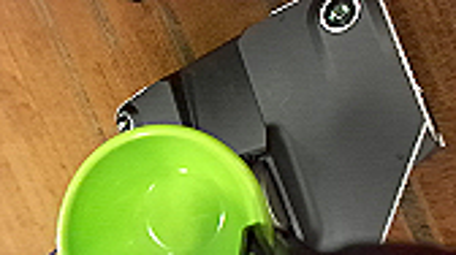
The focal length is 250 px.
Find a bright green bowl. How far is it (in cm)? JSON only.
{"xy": [158, 196], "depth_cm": 16.5}
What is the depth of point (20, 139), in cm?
152.4
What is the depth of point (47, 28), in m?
1.151
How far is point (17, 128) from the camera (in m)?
1.505
